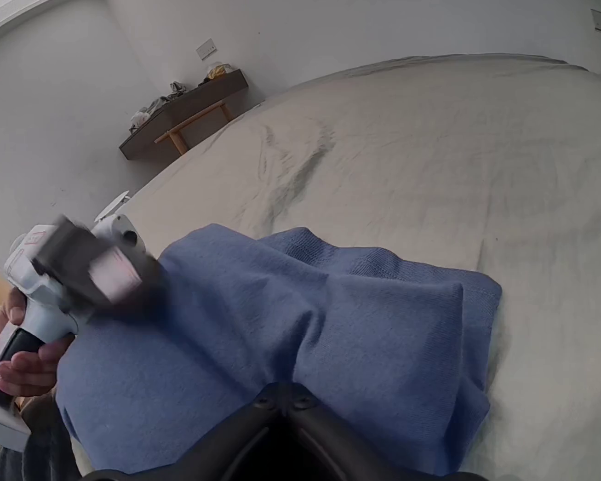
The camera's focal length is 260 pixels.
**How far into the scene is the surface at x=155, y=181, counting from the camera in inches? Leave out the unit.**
30.0

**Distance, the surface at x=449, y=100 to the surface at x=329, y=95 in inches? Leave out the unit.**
16.1

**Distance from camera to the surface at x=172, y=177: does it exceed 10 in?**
yes

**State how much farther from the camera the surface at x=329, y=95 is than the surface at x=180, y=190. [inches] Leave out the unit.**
7.6

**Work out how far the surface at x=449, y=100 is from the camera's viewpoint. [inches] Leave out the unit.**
13.7

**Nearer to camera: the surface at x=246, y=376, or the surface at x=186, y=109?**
surface at x=246, y=376

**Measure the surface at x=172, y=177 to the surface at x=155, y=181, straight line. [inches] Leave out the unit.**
7.0

